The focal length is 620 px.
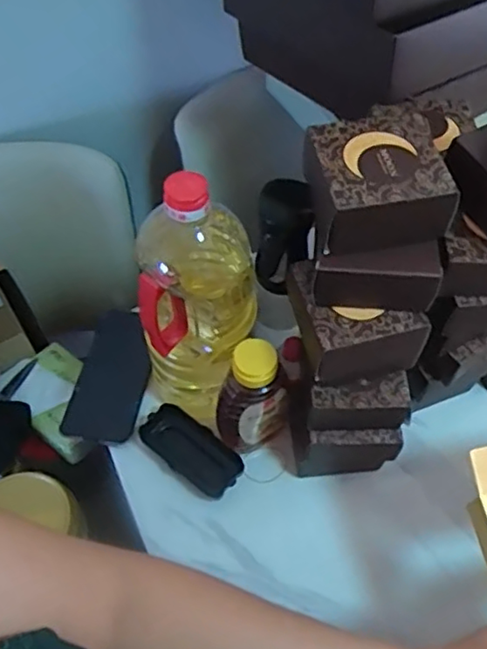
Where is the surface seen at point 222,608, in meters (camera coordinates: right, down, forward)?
(-0.014, 0.191, 0.420)

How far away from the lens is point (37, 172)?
0.799 metres

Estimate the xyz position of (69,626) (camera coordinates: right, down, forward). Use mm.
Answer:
(-102, 178, 369)

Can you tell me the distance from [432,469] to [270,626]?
27.5 cm

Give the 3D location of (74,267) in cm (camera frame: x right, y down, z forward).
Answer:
(-24.8, -8.4, 92.3)

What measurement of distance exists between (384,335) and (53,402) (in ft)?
1.498

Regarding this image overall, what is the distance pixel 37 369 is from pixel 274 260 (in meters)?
0.385

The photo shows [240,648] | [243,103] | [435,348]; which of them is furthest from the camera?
[243,103]

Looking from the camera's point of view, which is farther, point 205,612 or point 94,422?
point 94,422

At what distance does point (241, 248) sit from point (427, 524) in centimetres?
31.9

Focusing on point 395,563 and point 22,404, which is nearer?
point 395,563

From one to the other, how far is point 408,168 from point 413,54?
15.5cm

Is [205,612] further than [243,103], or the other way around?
[243,103]

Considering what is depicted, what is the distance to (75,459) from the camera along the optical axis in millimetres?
775

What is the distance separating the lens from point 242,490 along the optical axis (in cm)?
62.9

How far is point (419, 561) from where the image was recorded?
22.65 inches

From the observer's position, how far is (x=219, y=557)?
58.6 cm

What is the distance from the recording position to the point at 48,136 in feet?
2.660

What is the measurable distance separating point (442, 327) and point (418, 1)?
0.272 m

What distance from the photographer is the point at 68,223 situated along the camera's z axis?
0.869m

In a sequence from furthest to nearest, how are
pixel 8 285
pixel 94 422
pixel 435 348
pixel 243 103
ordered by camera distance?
pixel 243 103 > pixel 8 285 > pixel 94 422 > pixel 435 348

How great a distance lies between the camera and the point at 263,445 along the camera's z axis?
0.653 meters

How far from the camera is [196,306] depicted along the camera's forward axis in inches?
22.28
